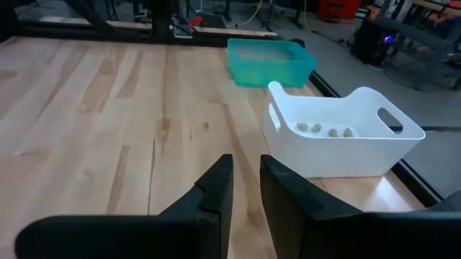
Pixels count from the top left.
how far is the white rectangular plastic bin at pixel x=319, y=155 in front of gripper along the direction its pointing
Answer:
about 16.7 centimetres
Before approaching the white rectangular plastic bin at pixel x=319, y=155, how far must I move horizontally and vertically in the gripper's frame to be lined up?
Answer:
10.2 centimetres to the right, then 7.8 centimetres down
